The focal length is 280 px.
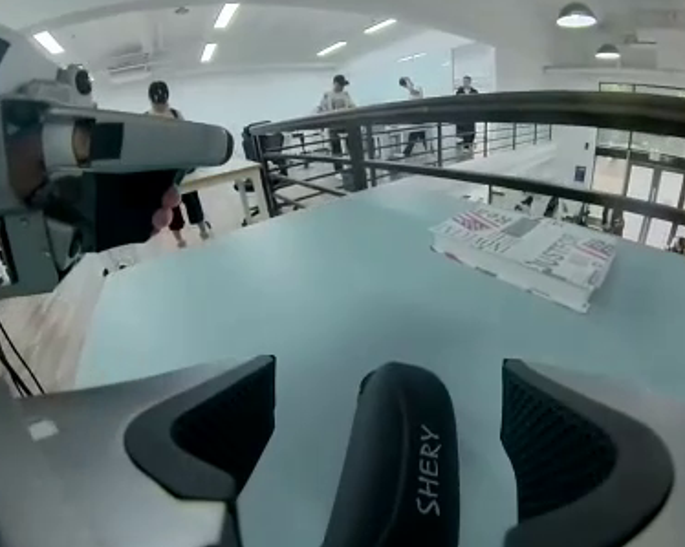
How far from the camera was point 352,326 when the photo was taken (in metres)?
0.315

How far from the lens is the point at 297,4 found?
2.068 metres

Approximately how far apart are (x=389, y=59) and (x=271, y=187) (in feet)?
15.505

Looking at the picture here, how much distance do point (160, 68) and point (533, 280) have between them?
7.242m

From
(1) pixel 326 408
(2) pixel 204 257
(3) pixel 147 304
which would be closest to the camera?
(1) pixel 326 408

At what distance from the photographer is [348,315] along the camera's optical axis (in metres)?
0.332

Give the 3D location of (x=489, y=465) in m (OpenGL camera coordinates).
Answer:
(0.096, -0.138, -0.161)

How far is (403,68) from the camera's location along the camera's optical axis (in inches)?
186.68

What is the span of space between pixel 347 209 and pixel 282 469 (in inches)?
22.31

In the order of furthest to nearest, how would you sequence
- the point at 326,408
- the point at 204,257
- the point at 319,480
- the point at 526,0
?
the point at 526,0 → the point at 204,257 → the point at 326,408 → the point at 319,480

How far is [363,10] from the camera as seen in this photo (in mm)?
2363

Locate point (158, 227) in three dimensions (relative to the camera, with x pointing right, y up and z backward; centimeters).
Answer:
(-12.7, 2.7, -17.5)

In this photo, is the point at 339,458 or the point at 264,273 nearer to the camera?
the point at 339,458

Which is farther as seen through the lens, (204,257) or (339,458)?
(204,257)

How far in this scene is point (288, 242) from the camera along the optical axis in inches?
21.40

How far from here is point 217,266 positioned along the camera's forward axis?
1.630 feet

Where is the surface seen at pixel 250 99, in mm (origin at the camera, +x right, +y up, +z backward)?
(-2224, 3848, -5458)

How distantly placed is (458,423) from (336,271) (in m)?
0.276

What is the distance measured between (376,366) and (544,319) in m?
0.190

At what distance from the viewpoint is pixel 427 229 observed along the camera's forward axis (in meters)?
0.502

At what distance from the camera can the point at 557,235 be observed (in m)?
0.331

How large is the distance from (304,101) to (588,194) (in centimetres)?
670.3
